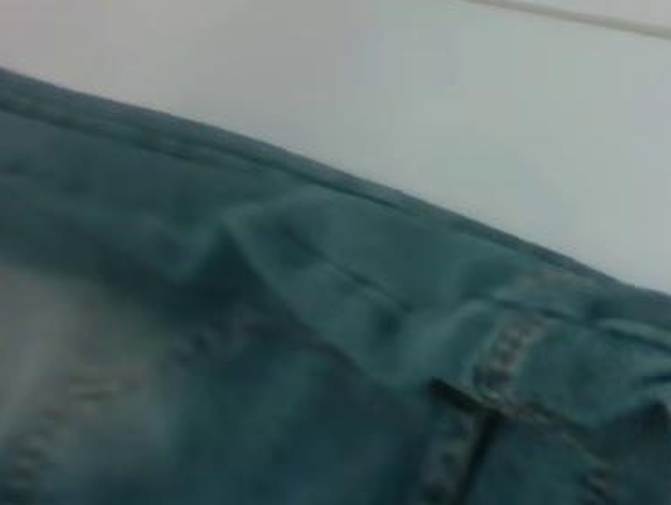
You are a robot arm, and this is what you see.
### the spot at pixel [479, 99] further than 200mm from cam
Yep

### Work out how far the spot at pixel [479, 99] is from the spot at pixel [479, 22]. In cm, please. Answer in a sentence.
The direct distance between the spot at pixel [479, 99] and the spot at pixel [479, 22] works out to 3.8cm.

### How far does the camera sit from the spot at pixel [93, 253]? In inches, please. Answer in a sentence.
The camera is separated from the spot at pixel [93, 253] by 14.6in.

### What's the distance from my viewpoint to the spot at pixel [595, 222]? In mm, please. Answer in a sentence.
From the lens, the spot at pixel [595, 222] is about 334mm away.

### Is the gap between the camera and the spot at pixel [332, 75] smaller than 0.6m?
Yep

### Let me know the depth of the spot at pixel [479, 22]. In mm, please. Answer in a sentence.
The z-distance from the camera to the spot at pixel [479, 22] is 403mm.

